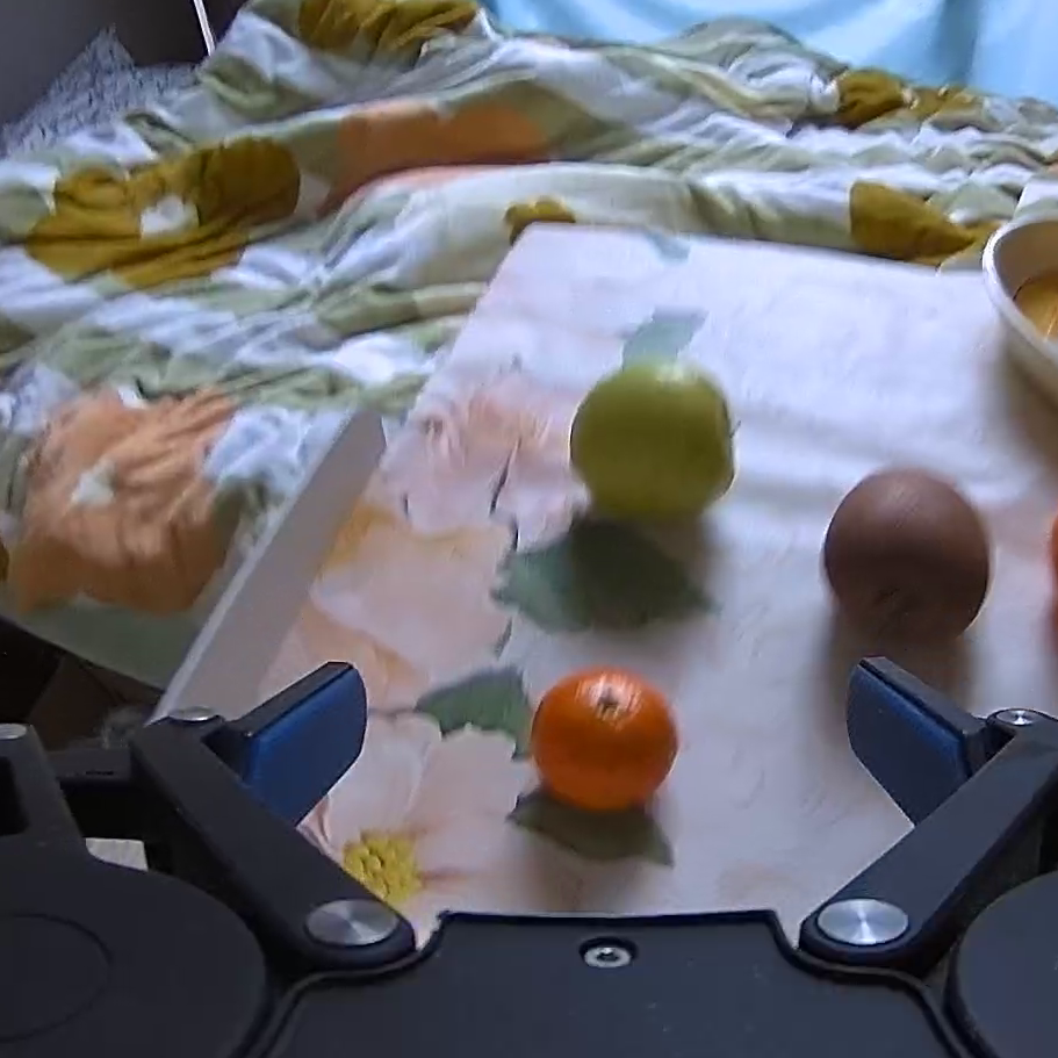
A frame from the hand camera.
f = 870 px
Query: Could you tell me the width of the small orange mandarin @ column 603, row 738?
Result: I'd put it at 1.4 inches.
